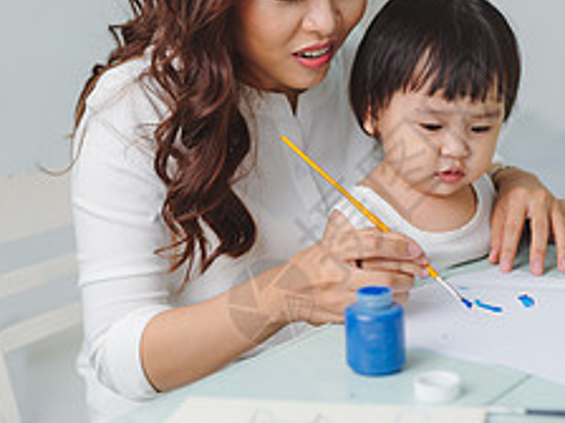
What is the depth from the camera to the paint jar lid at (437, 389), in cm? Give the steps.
Opposite edges: (412, 387), (462, 387)
Actual size parallel to the image plane ≈ 4.1 cm
Apparent size = 462 - 412 = 50 px
Focal length ≈ 1030 px
Depth = focal length * actual size / apparent size = 1030 * 4.1 / 50 = 84.5 cm
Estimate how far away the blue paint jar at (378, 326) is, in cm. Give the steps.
Opposite edges: (373, 286), (376, 377)
Actual size parallel to the image plane ≈ 8.0 cm
Apparent size = sqrt((376 - 373)^2 + (377 - 286)^2) = 91 px
Depth = focal length * actual size / apparent size = 1030 * 8.0 / 91 = 90.5 cm
